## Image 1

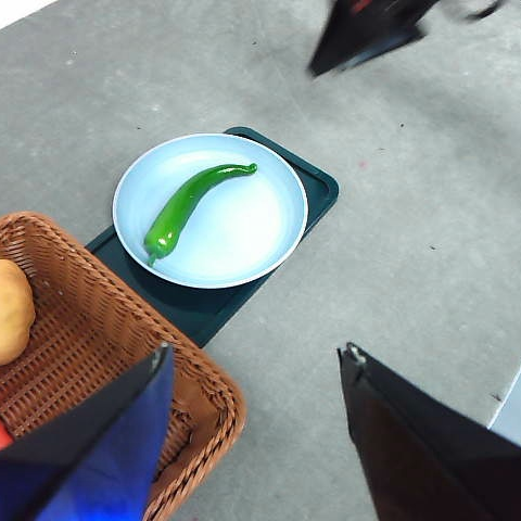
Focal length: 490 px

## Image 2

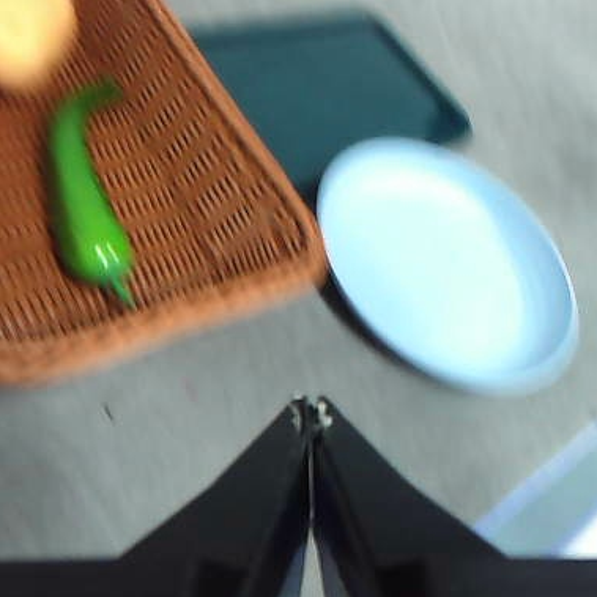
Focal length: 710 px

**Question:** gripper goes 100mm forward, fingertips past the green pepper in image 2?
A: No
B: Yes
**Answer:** A

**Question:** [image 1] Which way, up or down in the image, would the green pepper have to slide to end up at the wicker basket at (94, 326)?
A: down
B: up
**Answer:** A

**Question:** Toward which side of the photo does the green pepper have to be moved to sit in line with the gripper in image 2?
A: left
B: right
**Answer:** B

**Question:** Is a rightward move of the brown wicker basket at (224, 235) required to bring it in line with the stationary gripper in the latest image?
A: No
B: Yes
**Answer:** B

